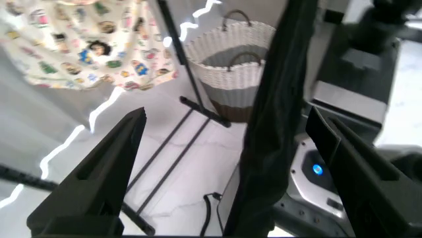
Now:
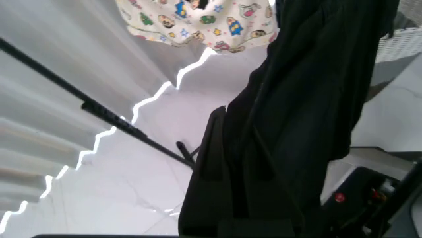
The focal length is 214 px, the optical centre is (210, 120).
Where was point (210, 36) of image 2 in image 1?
[119, 78]
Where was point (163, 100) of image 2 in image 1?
[77, 148]
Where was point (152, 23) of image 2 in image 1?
[55, 71]
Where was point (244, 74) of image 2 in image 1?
[160, 107]
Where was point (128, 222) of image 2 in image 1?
out of view
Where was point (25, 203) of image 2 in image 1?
out of view
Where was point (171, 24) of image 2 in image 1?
[76, 71]
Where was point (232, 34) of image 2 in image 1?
[139, 74]
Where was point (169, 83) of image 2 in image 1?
[82, 127]
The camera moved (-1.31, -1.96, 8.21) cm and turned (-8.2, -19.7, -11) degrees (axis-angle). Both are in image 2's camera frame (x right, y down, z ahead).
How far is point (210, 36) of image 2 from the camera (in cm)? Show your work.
In image 1: (119, 78)
Lens distortion: small
Without the rotation = (119, 78) rotated by (8.2, 19.7, 11) degrees = (207, 40)
Parallax in y = 40 − 36 = 4 px, too small to triangulate
Depth by eye ≈ 67.9 cm
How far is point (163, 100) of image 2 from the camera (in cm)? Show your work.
In image 1: (77, 148)
Lens distortion: small
Without the rotation = (77, 148) rotated by (8.2, 19.7, 11) degrees = (164, 100)
Parallax in x = 164 − 163 = 1 px, too small to triangulate
Depth by eye ≈ 151.3 cm
